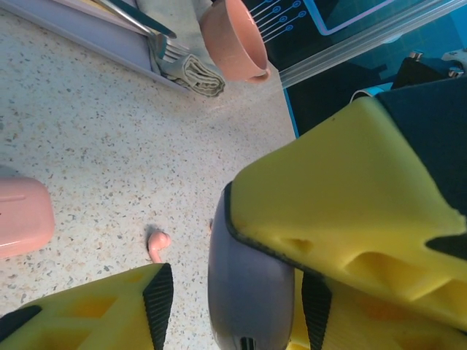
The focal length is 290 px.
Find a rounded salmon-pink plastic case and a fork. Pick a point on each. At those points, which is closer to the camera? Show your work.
Rounded salmon-pink plastic case: at (26, 214), depth ≈ 15.8 cm
Fork: at (166, 49), depth ≈ 31.8 cm
Depths: 15.8 < 31.8
Closer to the camera: rounded salmon-pink plastic case
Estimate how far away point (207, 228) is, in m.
0.325
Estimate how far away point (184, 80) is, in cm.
31.7
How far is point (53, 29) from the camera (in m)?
0.224
